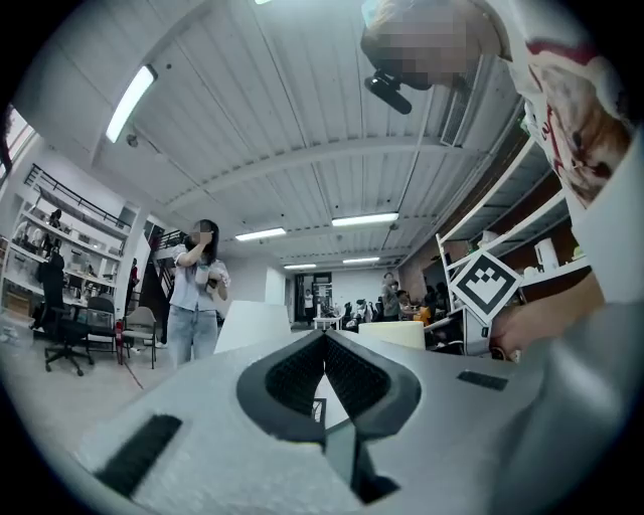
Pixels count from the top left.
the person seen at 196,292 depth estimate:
0.87 metres
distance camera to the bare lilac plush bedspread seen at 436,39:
not in the image
